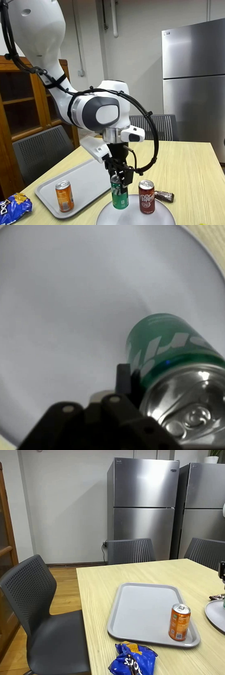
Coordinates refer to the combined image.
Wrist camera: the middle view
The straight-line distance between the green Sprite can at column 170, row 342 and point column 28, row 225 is 17.8 cm.
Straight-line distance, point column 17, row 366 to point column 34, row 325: 4.5 cm.
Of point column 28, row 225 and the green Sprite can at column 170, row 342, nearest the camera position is the green Sprite can at column 170, row 342.
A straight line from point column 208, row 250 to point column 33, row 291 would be 16.1 cm long.
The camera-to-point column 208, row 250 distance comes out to 26.3 cm.
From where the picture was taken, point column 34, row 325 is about 28.8 cm away.
